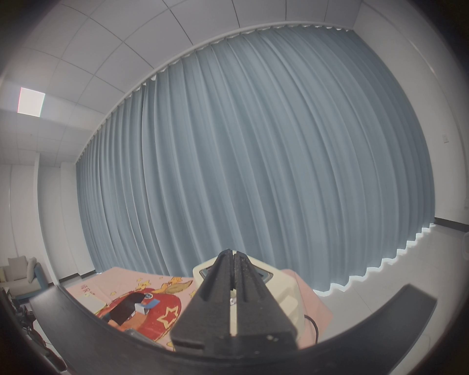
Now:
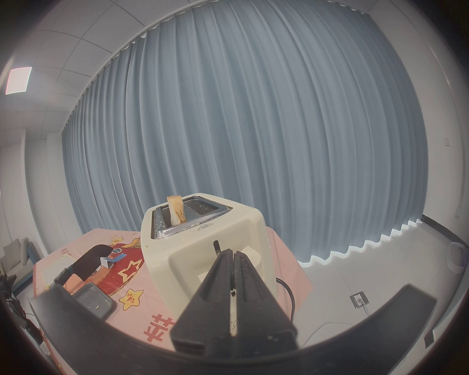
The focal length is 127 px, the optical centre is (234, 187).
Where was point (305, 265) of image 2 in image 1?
[325, 293]
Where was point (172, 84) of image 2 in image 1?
[187, 130]
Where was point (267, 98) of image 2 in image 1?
[276, 141]
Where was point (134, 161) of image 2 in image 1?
[152, 202]
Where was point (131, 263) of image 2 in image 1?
[168, 309]
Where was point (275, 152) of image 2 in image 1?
[287, 191]
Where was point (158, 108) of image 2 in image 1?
[175, 153]
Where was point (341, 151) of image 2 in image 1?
[349, 181]
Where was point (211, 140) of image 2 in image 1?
[227, 184]
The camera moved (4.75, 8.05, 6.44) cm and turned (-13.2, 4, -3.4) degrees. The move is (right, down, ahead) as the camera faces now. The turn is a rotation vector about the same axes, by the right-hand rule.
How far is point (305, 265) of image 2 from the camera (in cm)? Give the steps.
Match in image 1: (325, 293)
Lens distortion: too large to triangulate
Depth ≈ 92.9 cm
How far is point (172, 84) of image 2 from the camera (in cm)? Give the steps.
Match in image 1: (187, 130)
Lens distortion: too large to triangulate
Depth ≈ 77.0 cm
